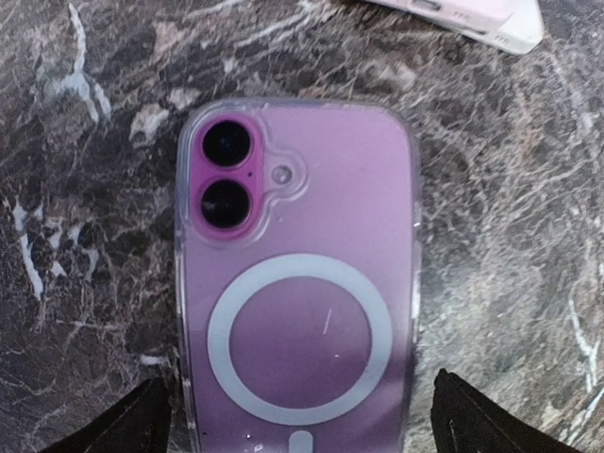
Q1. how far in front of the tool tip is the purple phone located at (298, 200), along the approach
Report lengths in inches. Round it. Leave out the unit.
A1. 1

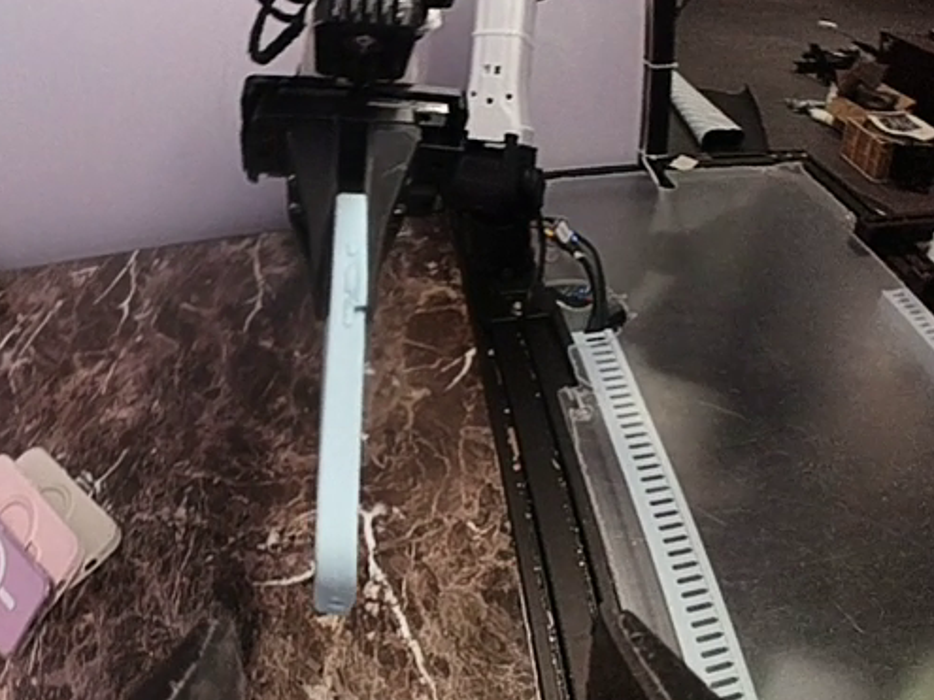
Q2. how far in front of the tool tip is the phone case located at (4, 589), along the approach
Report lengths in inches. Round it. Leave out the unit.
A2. 8

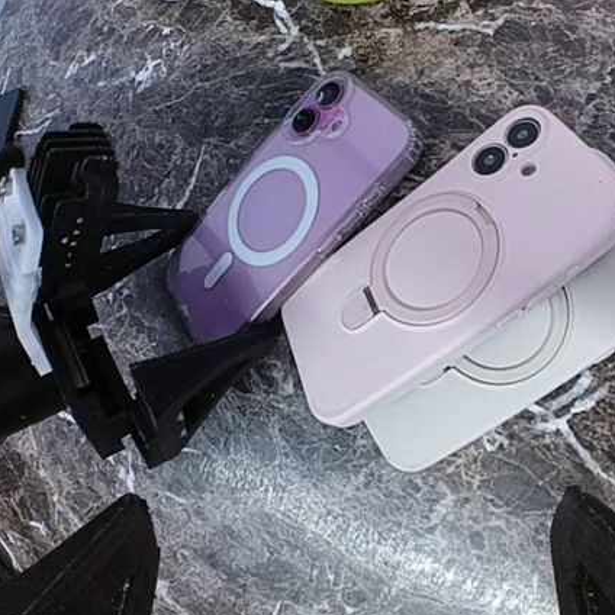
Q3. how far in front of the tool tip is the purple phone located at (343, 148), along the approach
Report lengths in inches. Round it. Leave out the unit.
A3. 6

